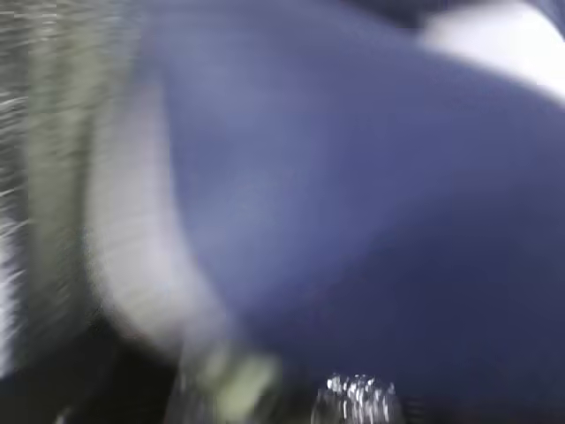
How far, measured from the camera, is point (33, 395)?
0.061 meters
